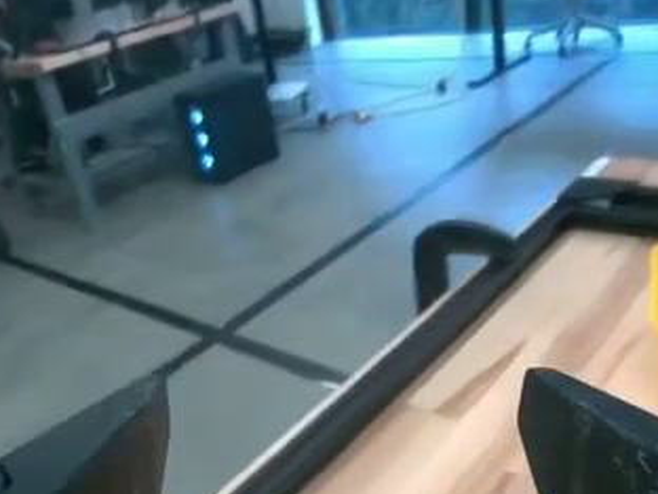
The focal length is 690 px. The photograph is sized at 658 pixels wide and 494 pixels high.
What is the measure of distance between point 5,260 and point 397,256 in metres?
2.005

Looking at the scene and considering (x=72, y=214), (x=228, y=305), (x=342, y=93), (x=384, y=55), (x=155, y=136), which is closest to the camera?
(x=228, y=305)

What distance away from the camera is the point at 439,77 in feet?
15.671

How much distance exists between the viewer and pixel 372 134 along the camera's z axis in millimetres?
3995

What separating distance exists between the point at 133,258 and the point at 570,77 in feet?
9.310

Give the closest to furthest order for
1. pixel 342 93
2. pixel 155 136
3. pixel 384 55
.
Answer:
pixel 155 136
pixel 342 93
pixel 384 55

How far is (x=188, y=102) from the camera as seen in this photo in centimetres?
358.7

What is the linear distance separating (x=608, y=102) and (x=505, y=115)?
0.519 meters

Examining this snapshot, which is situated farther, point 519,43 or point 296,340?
point 519,43

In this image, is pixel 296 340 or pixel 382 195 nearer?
pixel 296 340

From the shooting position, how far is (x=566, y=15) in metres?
4.716

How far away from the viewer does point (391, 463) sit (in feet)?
1.386

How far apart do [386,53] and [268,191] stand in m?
2.432

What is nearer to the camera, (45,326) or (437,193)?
(45,326)

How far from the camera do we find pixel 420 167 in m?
3.366

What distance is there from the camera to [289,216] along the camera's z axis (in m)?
3.148

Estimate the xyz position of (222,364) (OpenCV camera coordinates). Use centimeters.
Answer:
(-33.6, 36.8, 211.4)

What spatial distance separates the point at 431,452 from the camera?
42.5 centimetres

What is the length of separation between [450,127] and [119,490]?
3888mm

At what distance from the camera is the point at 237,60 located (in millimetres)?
4149

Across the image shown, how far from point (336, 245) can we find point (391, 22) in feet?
10.630

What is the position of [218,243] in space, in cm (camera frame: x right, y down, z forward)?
(-49.0, -1.2, 299.0)

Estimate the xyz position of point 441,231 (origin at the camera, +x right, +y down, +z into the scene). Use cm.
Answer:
(10.0, -1.3, 62.2)
